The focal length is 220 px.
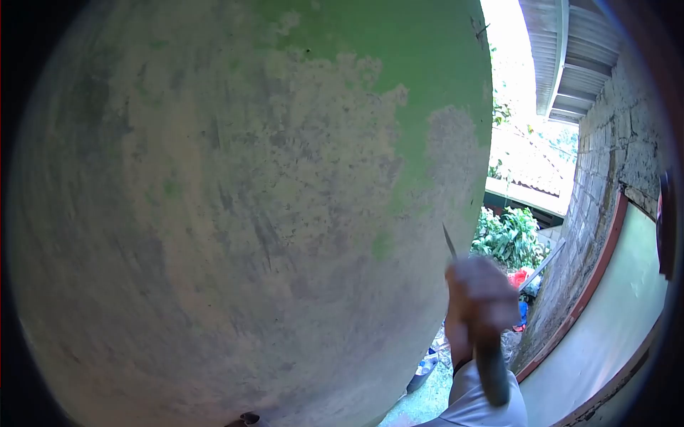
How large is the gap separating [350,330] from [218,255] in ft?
0.709

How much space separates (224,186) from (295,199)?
0.058 metres

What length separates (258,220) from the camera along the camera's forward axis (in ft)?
0.527

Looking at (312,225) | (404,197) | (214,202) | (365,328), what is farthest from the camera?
(365,328)

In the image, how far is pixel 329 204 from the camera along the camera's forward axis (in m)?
0.191

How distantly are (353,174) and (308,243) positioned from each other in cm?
7.5

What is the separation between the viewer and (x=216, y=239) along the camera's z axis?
14.5 centimetres

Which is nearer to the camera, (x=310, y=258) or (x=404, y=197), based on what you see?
(x=310, y=258)

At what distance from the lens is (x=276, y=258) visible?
0.182 metres

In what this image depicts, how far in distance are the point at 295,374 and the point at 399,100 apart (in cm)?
37.8

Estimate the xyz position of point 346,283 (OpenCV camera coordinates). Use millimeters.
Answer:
(7, 67, 241)

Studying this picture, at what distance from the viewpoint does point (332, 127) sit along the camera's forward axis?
0.165 m

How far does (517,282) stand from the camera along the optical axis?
208.5 cm

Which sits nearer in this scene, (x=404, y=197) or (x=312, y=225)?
(x=312, y=225)

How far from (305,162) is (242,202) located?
0.188 feet

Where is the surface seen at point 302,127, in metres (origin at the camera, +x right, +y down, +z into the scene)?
(-0.028, -0.073, 0.152)

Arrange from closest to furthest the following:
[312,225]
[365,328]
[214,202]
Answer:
[214,202]
[312,225]
[365,328]

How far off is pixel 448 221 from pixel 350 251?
0.615 feet

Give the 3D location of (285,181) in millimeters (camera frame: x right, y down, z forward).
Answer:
(-41, -33, 162)

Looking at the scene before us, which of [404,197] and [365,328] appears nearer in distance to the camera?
[404,197]

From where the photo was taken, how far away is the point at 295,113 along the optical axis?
14.5cm

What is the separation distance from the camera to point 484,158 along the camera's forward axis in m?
0.326

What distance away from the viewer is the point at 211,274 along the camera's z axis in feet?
0.496
